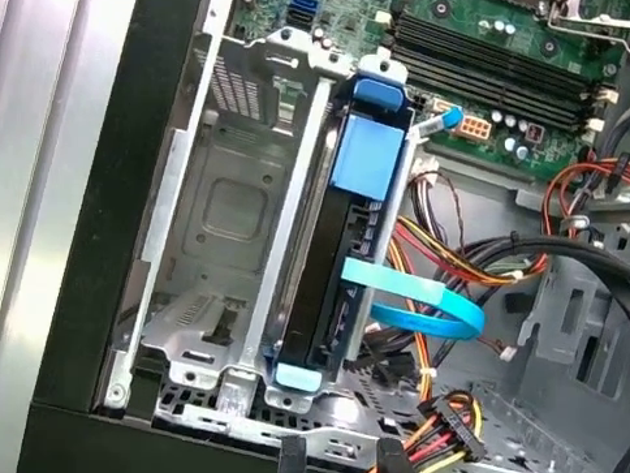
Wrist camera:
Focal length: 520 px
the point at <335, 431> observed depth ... 17.6 centimeters
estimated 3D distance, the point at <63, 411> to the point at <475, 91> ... 28.3 centimeters
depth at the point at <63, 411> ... 16.3 centimeters
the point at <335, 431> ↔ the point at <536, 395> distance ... 20.1 centimeters
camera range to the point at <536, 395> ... 32.1 centimeters
